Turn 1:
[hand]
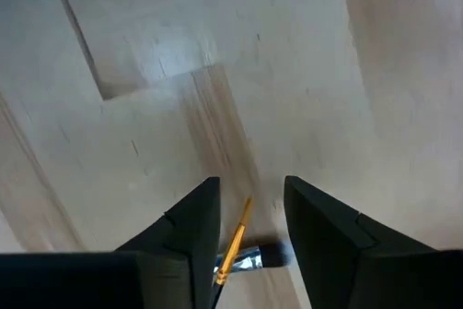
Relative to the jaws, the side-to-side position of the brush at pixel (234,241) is 0.9 cm to the left.
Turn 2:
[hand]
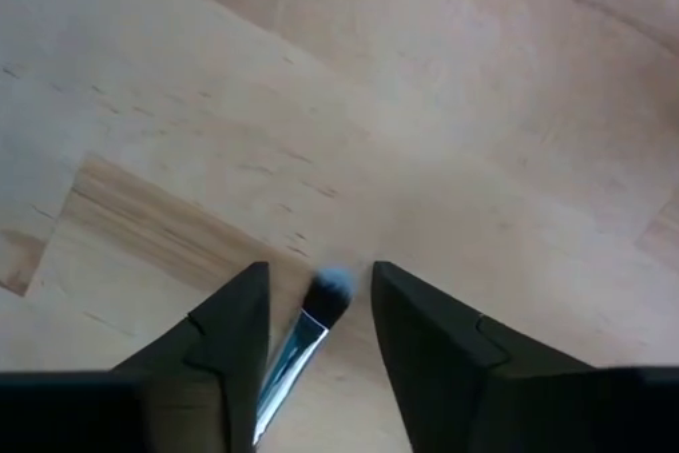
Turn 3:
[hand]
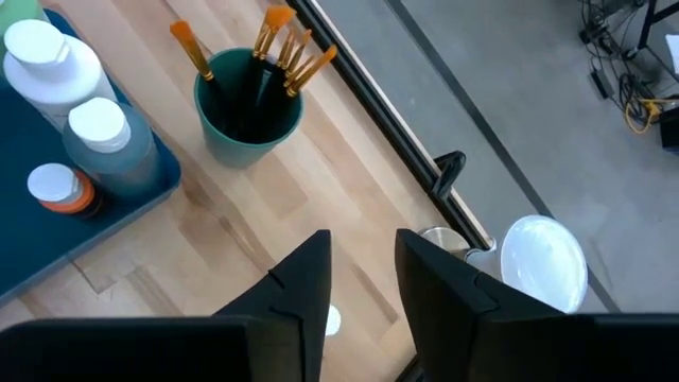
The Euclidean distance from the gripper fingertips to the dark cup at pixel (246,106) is 25.3 cm.
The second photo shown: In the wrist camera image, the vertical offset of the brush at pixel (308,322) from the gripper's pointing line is 1.1 cm down.
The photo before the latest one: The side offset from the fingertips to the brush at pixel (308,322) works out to 0.6 cm to the left.
